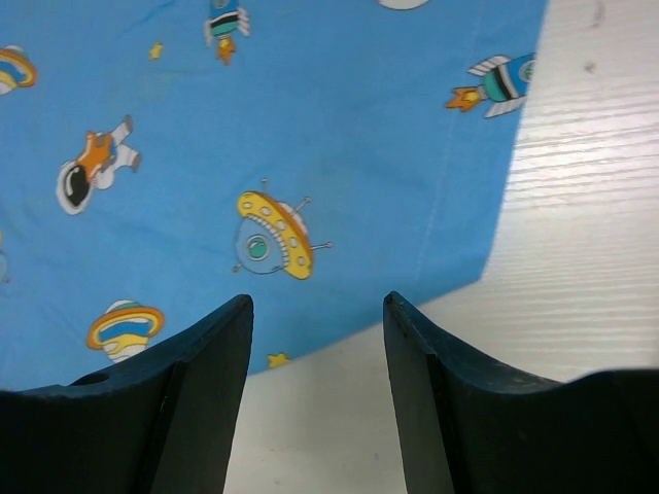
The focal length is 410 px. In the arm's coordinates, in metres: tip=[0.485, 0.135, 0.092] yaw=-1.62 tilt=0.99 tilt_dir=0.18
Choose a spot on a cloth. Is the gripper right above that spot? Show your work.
Cloth: at (301, 154)
Spot straight below the gripper: (358, 296)
Gap right in the image: about -0.028 m
Gap up in the image: about 0.073 m
Image right, in the arm's axes = (cos(yaw), sin(yaw)) = (cos(-1.62), sin(-1.62)) = (-0.049, -0.999)
Image up, in the arm's axes = (-sin(yaw), cos(yaw)) = (0.999, -0.049)
Move = gap right * image right + gap up * image up = -0.028 * (-0.049, -0.999) + 0.073 * (0.999, -0.049) = (0.074, 0.024) m
Target = tip + move = (0.485, 0.135) + (0.074, 0.024) = (0.559, 0.159) m
Length of the move = sqrt(0.074^2 + 0.024^2) = 0.078 m
Lined up (within 0.02 m)? 0.078 >= 0.02, so no
